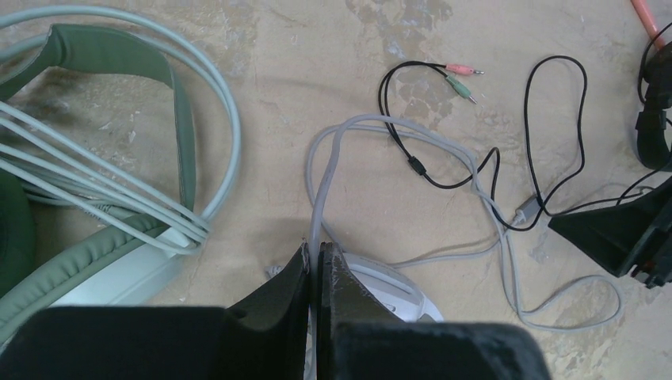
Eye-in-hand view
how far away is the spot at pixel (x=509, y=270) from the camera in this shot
0.408 m
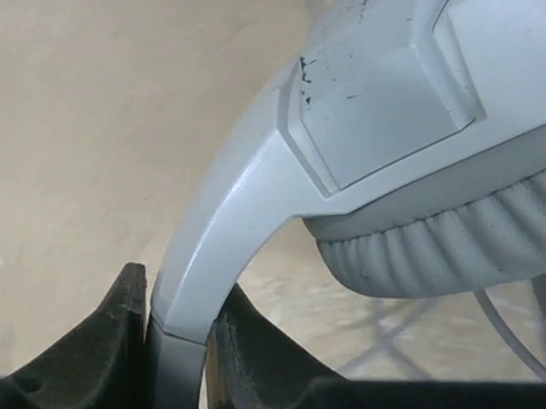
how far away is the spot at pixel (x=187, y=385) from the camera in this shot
0.102 m
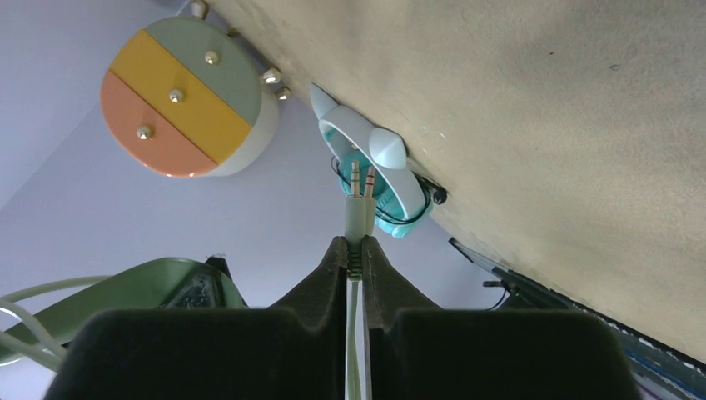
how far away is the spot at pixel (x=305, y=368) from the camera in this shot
0.047 m
